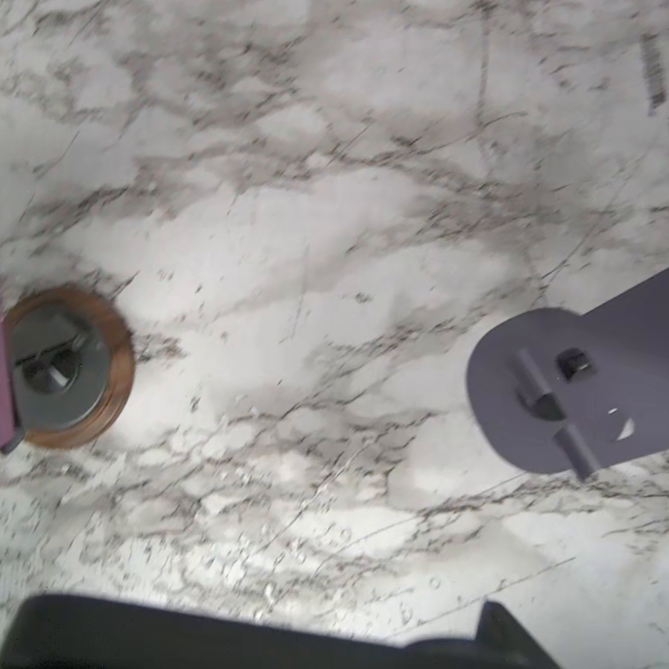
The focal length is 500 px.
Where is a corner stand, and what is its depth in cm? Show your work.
Location: (68, 338)
Endpoints: (61, 286), (83, 444)
Apparent size = √((83 - 61)² + (444 - 286)²) = 160 px
Real size ≈ 9.3 cm
Distance from the camera = focal length · real size / apparent size = 500 · 9.3 / 160 = 29.1 cm
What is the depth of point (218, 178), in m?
0.32
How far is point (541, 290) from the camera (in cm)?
29.0
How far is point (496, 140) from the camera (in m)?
0.30
